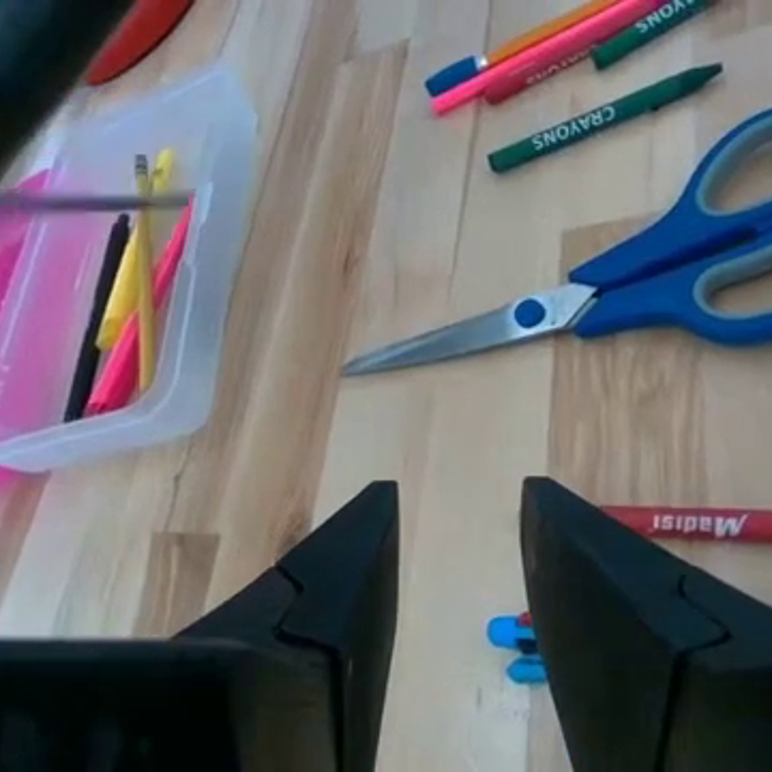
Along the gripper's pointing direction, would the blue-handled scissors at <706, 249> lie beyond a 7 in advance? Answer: No
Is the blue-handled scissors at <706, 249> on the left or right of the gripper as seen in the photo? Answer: Right
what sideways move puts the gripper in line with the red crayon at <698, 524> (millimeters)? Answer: 69 mm right
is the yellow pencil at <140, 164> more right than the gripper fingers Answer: No
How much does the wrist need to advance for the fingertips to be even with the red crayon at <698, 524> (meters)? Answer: About 0.064 m
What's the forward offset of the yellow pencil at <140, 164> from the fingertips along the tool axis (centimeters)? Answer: About 33.8 cm
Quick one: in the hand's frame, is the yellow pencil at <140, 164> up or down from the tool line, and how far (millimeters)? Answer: 43 mm up
